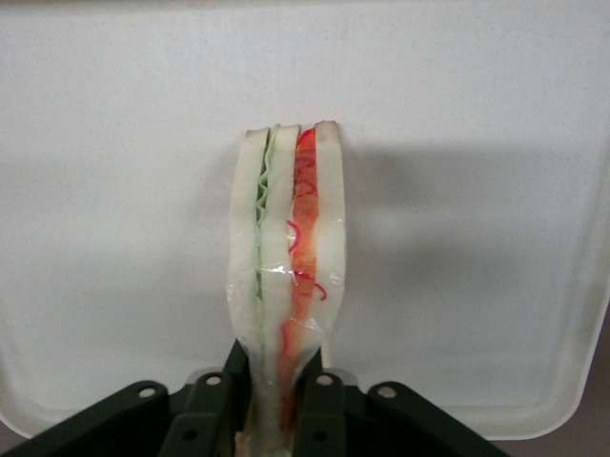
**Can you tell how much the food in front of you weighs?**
No, I can't tell its weight

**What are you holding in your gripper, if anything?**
A wrapped sandwich

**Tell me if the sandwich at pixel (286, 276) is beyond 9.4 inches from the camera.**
no

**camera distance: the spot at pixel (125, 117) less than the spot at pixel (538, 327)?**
yes

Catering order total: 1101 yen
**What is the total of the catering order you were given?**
The catering order total is 1101 yen.

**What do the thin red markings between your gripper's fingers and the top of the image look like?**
Thin, curly strands

